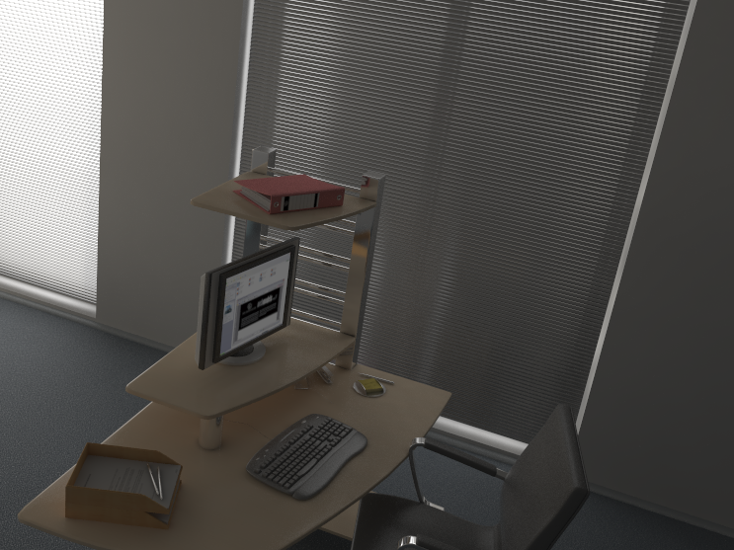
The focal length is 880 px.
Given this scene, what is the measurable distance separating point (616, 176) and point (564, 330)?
0.79m

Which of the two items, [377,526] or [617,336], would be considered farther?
[617,336]

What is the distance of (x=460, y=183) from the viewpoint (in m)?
4.19

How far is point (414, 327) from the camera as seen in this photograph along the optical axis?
4.53m

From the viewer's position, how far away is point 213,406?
2.95m

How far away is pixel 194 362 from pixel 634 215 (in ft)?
6.94

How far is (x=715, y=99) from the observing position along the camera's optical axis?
364 centimetres

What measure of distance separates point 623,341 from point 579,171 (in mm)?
810

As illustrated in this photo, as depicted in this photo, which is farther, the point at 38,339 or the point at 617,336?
the point at 38,339

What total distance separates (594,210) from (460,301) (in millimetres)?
792

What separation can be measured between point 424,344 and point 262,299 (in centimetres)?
149

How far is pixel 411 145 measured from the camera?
4.21 m

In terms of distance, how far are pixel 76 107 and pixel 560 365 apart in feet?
9.63

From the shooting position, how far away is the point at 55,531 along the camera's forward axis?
2516mm

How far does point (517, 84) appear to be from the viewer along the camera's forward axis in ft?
13.0

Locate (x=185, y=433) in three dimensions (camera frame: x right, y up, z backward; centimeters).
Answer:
(-64, -56, -305)

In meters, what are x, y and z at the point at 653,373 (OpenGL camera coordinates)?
(1.31, -0.45, -4.11)

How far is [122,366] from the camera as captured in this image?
479cm

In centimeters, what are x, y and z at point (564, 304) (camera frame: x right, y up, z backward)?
(93, -14, -422)

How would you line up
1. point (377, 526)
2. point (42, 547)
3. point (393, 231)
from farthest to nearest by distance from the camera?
point (393, 231), point (42, 547), point (377, 526)

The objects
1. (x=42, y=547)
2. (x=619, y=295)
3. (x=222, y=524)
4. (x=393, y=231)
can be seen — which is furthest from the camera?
(x=393, y=231)

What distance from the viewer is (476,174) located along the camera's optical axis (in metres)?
4.15

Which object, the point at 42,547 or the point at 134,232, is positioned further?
the point at 134,232
